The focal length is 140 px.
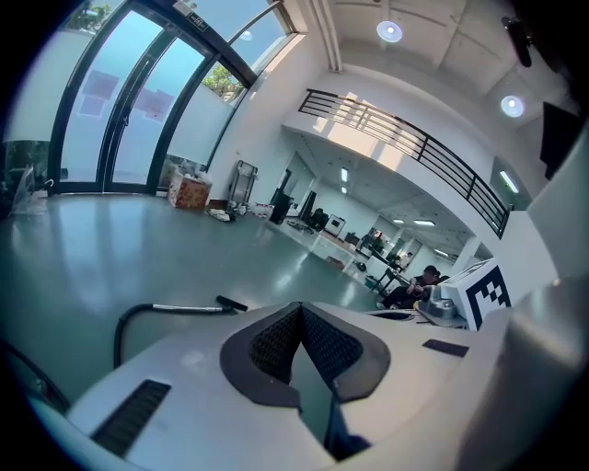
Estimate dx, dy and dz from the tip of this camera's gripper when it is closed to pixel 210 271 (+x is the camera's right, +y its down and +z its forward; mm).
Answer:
(-837, 311, 1047)

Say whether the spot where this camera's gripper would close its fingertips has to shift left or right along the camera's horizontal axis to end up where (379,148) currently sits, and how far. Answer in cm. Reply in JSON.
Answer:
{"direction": "right", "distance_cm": 166.6}

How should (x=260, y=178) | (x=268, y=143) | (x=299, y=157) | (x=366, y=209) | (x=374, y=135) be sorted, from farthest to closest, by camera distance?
(x=366, y=209) → (x=299, y=157) → (x=260, y=178) → (x=268, y=143) → (x=374, y=135)

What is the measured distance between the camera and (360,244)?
23.091 ft

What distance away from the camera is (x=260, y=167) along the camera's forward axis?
3.367 metres

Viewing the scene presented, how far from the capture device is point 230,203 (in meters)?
2.785

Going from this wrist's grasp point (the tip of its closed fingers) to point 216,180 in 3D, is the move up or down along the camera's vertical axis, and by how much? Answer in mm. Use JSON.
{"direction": "up", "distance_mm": 1108}

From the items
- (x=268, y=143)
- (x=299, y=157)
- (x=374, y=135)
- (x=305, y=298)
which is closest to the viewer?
(x=305, y=298)

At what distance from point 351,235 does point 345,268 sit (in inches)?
175.19

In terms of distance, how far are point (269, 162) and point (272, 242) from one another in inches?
91.71

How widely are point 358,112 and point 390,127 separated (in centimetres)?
83.2

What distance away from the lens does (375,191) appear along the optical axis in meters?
4.833

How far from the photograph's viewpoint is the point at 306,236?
5355 mm

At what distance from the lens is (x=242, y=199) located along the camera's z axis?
3152mm

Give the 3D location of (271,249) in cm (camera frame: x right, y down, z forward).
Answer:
(-44.1, 27.7, 227.2)

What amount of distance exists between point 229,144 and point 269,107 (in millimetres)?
1230

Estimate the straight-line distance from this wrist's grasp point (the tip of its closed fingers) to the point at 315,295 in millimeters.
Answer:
1732

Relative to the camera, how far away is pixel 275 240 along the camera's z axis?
2727mm

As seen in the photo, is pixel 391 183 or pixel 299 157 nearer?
pixel 391 183

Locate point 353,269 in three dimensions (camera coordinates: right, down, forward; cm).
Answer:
(190.1, 124.2, 453.7)

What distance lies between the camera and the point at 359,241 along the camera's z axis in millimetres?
7030

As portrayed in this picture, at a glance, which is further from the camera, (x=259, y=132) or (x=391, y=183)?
(x=391, y=183)

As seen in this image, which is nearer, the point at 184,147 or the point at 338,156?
the point at 184,147

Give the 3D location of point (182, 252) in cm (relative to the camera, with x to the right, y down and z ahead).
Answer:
(-115.5, 19.4, 114.9)

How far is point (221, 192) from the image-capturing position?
2.701m

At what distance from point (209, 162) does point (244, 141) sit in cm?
83.2

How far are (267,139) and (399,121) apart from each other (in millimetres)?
3185
